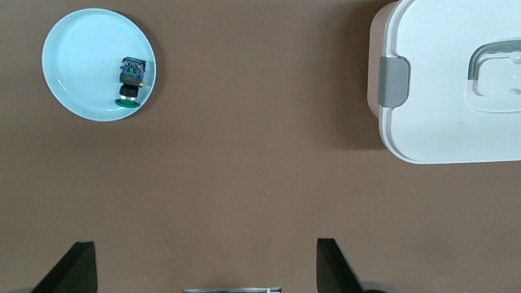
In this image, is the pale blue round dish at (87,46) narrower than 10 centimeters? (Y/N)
N
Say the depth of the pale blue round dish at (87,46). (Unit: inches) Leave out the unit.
24.0
